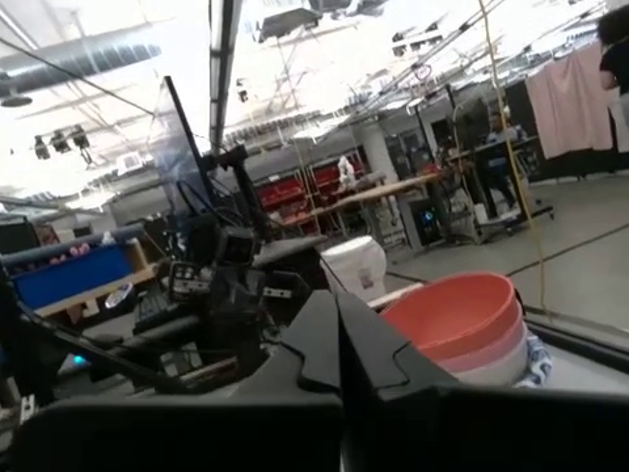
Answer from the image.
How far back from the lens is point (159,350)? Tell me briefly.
About 1.06 m.

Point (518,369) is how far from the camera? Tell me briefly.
Its depth is about 0.42 m.

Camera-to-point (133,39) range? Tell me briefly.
3.36 m, roughly.

